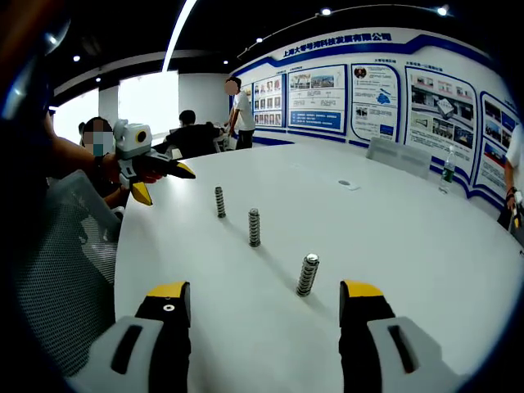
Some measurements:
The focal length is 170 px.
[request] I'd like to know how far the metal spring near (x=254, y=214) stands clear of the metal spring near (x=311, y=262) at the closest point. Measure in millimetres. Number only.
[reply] 93
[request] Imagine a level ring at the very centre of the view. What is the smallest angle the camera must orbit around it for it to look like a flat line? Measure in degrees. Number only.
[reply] 25
